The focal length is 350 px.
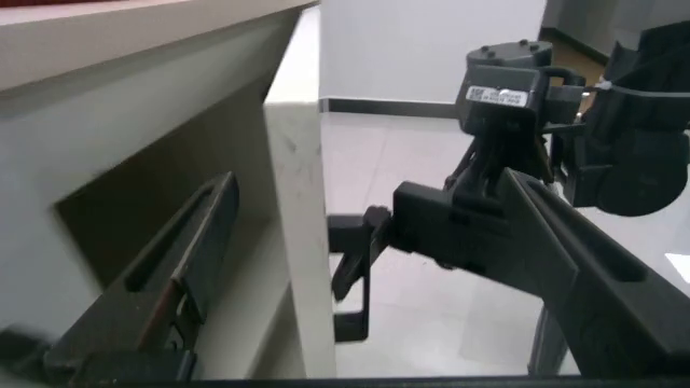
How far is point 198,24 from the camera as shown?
24.1cm

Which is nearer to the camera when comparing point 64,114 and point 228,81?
point 64,114

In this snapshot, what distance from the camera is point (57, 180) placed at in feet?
0.54

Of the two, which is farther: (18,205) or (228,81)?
(228,81)

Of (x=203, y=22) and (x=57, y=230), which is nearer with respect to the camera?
(x=57, y=230)

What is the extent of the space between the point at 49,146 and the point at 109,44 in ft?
0.18

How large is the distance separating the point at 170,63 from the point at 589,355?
0.850 ft

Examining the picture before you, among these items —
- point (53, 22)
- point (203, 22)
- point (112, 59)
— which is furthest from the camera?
point (203, 22)

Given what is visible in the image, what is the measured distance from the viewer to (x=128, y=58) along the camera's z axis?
0.650 feet

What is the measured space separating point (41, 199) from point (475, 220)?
0.24 meters

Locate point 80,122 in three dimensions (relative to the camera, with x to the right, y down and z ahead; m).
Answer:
(-0.128, -0.037, 0.172)

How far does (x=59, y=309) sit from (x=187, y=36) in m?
0.17

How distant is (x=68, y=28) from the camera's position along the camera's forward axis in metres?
0.15

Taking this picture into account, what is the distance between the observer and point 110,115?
0.620 feet

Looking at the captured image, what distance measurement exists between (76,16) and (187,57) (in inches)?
3.73

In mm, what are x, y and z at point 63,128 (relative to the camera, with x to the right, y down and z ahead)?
(-129, -33, 164)

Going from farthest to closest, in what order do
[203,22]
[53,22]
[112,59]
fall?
[203,22] → [112,59] → [53,22]

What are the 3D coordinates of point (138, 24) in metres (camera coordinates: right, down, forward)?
(-0.110, -0.094, 0.190)

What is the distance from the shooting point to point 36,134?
15.2 centimetres

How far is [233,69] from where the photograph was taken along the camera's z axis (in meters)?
0.31

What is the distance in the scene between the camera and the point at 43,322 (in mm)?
164

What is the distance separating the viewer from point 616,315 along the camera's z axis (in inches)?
3.04

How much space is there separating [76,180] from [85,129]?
26 mm
